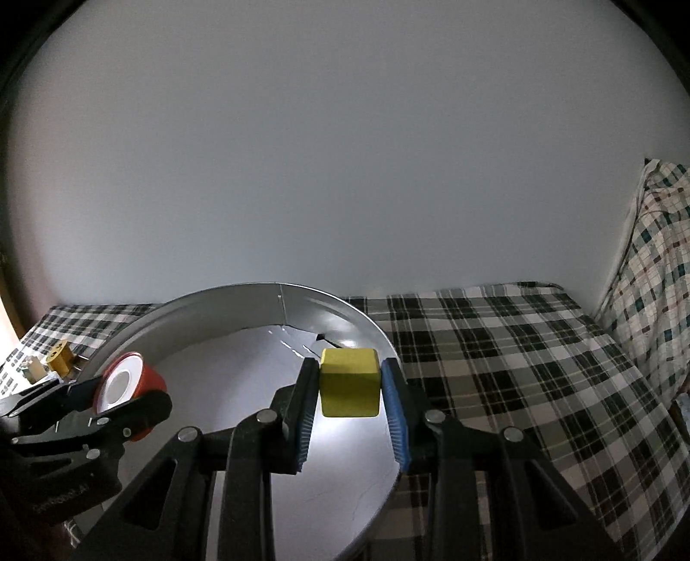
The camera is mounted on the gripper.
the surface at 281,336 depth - 26.5 cm
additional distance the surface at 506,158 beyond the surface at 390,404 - 16.3 cm
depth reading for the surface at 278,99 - 22.9 cm
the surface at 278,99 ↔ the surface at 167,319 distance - 26.8 cm
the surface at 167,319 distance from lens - 22.9 cm
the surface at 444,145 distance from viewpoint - 25.6 cm
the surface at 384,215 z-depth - 30.3 cm
